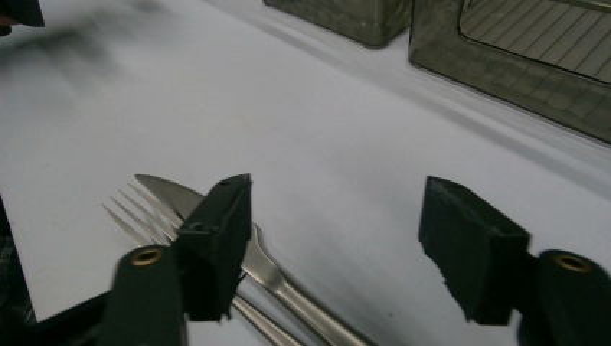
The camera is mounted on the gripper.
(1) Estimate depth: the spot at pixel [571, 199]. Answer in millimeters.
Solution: 144mm
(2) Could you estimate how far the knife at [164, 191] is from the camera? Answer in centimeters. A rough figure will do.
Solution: 19cm
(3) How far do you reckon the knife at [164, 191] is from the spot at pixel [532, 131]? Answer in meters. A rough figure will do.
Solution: 0.21m
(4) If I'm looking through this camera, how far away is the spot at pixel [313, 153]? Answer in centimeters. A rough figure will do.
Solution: 19cm
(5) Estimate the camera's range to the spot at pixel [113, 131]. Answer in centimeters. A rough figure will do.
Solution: 23cm
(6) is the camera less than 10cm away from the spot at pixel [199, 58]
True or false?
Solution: false
